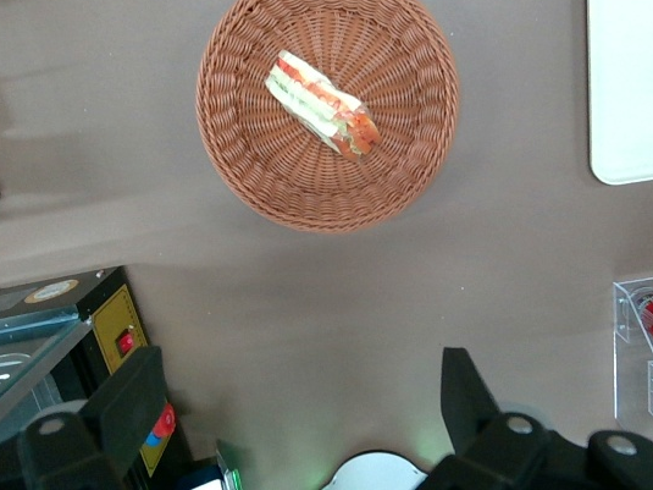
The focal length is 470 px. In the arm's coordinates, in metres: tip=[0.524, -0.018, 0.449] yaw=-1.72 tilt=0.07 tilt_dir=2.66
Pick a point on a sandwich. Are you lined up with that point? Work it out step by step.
Sandwich: pixel (322, 104)
Going straight down, the gripper lands at: (337, 165)
Offset right in the image ≈ -0.010 m
Offset up in the image ≈ 0.076 m
Image right, in the arm's axes = (cos(yaw), sin(yaw)) = (cos(-1.72), sin(-1.72)) = (-0.149, -0.989)
Image up, in the arm's axes = (-sin(yaw), cos(yaw)) = (0.989, -0.149)
Move = offset right * image right + offset up * image up = -0.010 * (-0.149, -0.989) + 0.076 * (0.989, -0.149) = (0.077, -0.001) m
New position = tip + move = (0.524, -0.018) + (0.077, -0.001) = (0.601, -0.019) m
Length of the move = sqrt(0.077^2 + (-0.001)^2) = 0.077 m
Lined up (within 0.02 m)? 0.077 >= 0.02, so no
